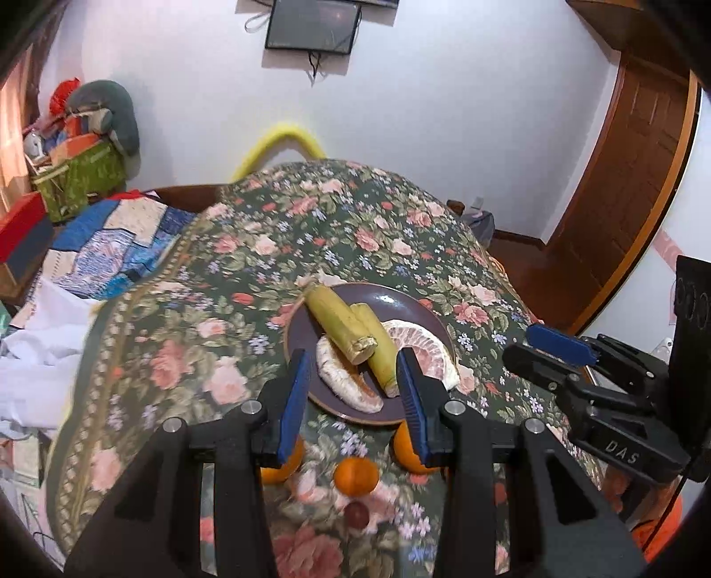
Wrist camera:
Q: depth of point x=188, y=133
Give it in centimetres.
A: 106.5
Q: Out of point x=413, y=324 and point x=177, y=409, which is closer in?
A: point x=177, y=409
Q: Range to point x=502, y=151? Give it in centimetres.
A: 142.0
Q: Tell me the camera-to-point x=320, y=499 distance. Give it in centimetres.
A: 17.6
